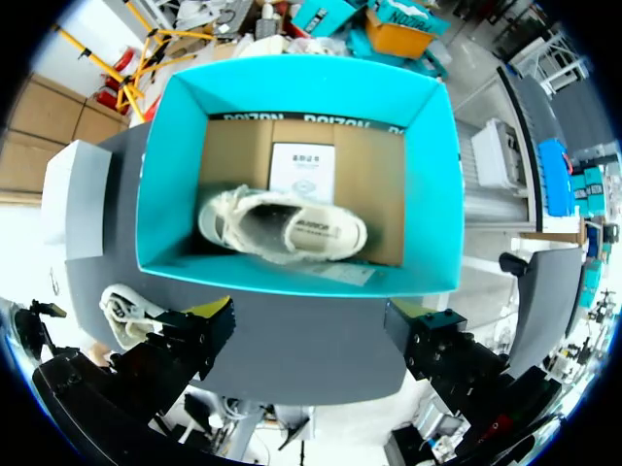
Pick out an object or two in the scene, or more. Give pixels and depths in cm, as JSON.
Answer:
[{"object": "paper card", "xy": [302, 170], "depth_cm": 34.5}, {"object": "shoebox", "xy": [155, 146], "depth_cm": 20.3}]

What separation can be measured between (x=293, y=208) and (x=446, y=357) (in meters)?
0.27

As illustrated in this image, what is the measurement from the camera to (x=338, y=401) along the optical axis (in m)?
0.35

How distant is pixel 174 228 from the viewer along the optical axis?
0.900 ft

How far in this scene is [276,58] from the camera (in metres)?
0.20

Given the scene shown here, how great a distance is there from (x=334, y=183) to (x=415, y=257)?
18.5 centimetres

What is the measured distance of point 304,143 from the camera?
13.50 inches

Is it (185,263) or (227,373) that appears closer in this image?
(185,263)

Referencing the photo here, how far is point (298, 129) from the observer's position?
1.119 ft

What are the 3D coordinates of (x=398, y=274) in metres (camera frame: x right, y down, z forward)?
(0.125, 0.063, 0.270)

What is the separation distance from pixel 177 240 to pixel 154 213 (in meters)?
0.07

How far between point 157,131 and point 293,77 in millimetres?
204

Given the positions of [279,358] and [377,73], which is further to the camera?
[279,358]

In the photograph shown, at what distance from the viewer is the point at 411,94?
23.3 cm

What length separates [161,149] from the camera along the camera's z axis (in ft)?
0.71

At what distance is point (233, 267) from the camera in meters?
0.26

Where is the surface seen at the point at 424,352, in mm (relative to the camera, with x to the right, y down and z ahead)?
(48, 52, 66)

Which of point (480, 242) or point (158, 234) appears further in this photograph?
point (480, 242)
